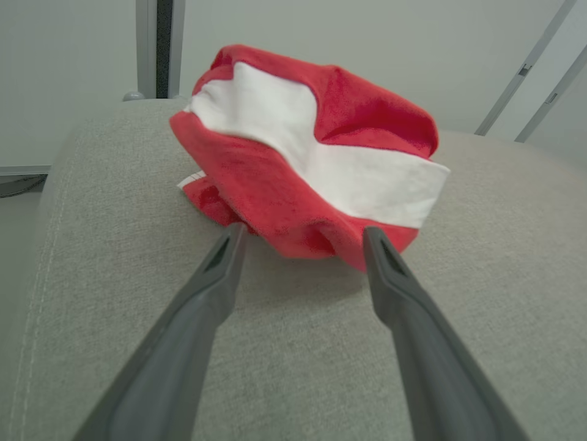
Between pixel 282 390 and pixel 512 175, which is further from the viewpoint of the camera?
pixel 512 175

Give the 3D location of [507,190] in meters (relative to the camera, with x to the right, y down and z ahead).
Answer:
(0.259, -0.036, 0.349)

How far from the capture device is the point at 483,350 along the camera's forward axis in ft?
0.556

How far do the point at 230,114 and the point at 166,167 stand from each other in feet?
0.448

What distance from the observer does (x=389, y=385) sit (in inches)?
5.66

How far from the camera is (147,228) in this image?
19.2 centimetres

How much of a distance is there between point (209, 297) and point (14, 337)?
0.154 m

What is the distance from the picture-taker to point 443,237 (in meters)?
0.240

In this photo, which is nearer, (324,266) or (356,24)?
(324,266)

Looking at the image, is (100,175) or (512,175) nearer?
(100,175)

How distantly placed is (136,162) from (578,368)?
34.6 cm

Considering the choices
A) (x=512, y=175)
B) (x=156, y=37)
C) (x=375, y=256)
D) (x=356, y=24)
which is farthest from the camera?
(x=356, y=24)

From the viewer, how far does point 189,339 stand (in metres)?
0.068

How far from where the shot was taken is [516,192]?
0.355 meters

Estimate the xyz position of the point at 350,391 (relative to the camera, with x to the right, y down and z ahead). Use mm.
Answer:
(26, 80, 139)

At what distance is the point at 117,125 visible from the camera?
11.27 inches

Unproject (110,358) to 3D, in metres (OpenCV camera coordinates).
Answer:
(-0.083, 0.063, 0.137)

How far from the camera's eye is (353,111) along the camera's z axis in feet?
0.473

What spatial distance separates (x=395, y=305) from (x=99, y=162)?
0.840 feet

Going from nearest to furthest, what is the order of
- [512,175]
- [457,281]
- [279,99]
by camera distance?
[279,99] < [457,281] < [512,175]

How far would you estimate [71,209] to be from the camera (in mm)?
208

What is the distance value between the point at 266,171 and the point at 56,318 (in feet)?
0.439

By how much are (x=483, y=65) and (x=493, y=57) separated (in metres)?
0.040
